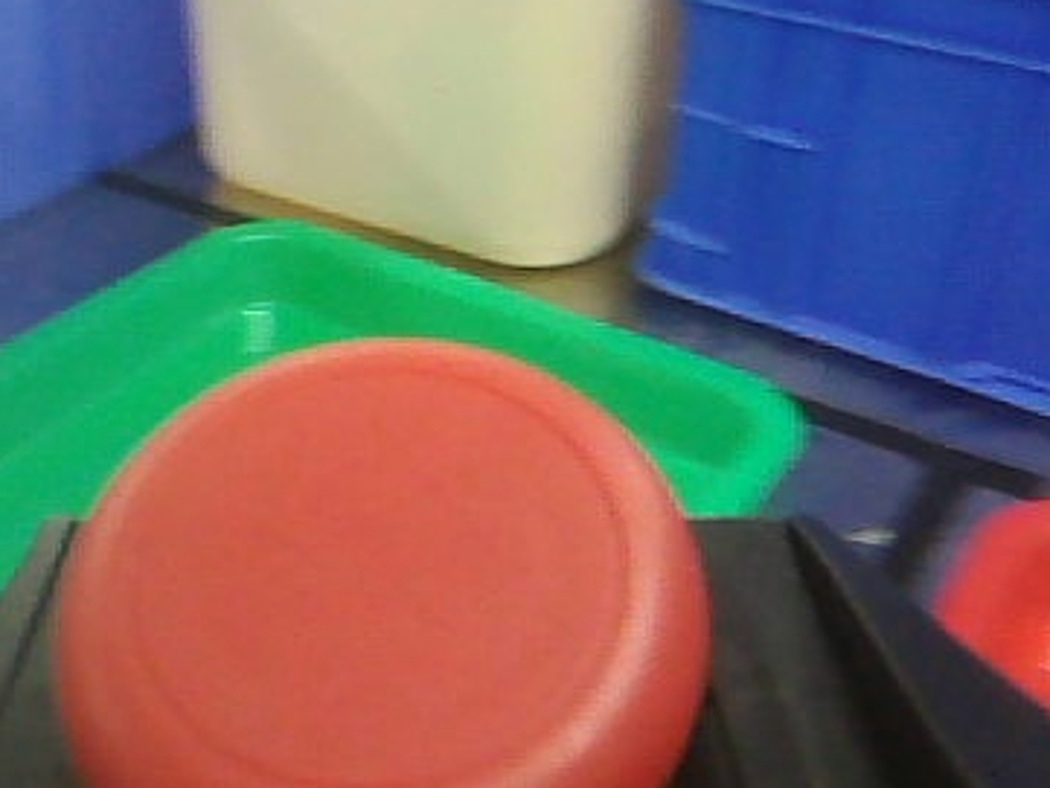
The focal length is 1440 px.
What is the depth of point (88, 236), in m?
0.665
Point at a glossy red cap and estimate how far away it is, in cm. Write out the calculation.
Location: (385, 620)
Opposite edges: (59, 642), (708, 642)
Size in the image = 708 - 59 = 649 px
Actual size ≈ 3.9 cm
Depth = focal length * actual size / size in the image = 1440 * 3.9 / 649 = 8.7 cm
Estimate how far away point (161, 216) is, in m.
0.684
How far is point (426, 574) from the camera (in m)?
0.088
